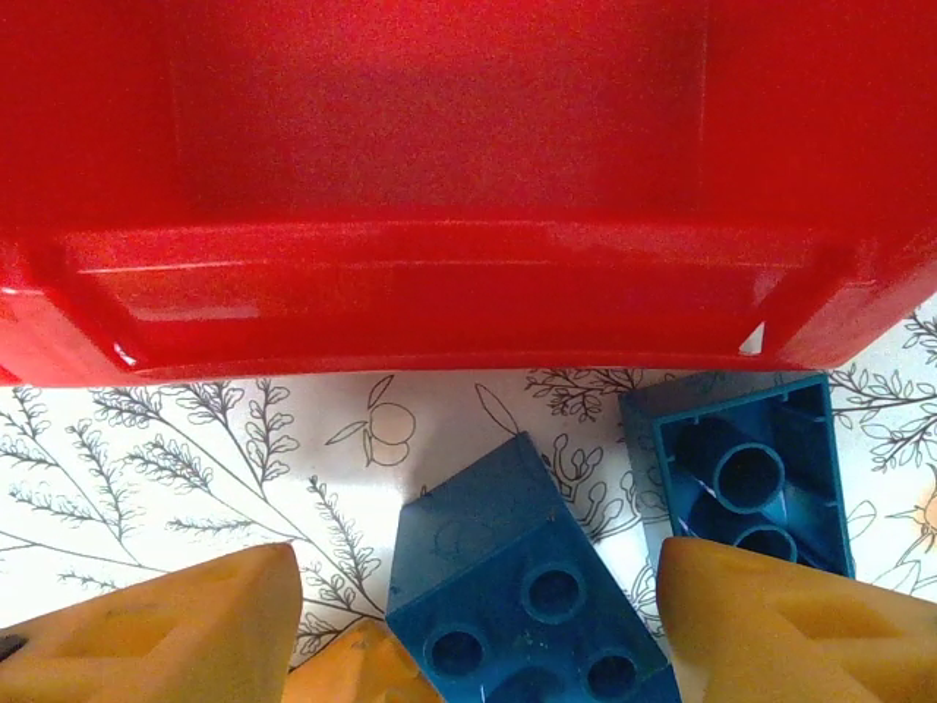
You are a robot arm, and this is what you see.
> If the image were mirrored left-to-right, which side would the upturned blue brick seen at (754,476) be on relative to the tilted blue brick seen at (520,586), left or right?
left
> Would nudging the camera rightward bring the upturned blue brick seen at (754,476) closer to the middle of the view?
yes
